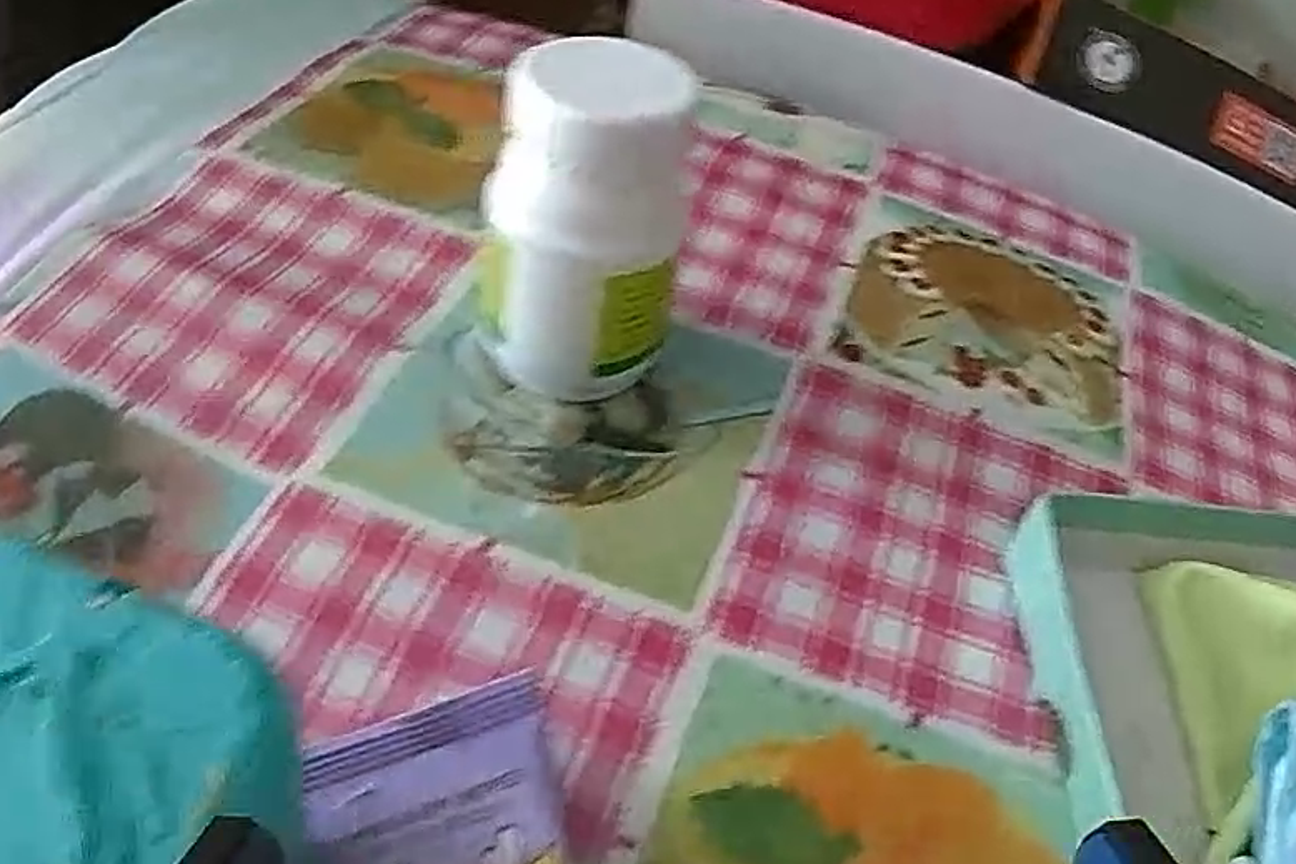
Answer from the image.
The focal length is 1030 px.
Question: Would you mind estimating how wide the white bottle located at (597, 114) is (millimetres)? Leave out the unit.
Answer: 57

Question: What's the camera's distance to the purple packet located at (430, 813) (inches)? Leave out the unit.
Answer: 8.4

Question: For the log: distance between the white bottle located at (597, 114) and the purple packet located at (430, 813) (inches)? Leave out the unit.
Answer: 6.8

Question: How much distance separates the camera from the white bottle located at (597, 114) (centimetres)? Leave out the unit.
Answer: 24.0

